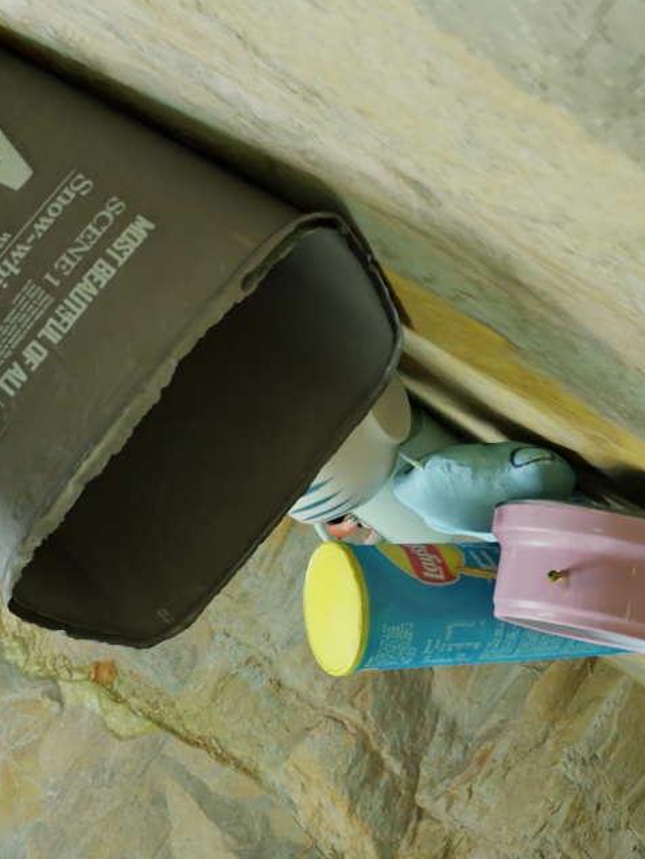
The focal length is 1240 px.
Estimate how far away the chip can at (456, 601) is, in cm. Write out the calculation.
Edges: (327, 672), (625, 651)
Actual size parallel to the image plane ≈ 16.7 cm
Apparent size = sqrt((625 - 327)^2 + (672 - 651)^2) = 299 px
Depth = focal length * actual size / apparent size = 1240 * 16.7 / 299 = 69.3 cm
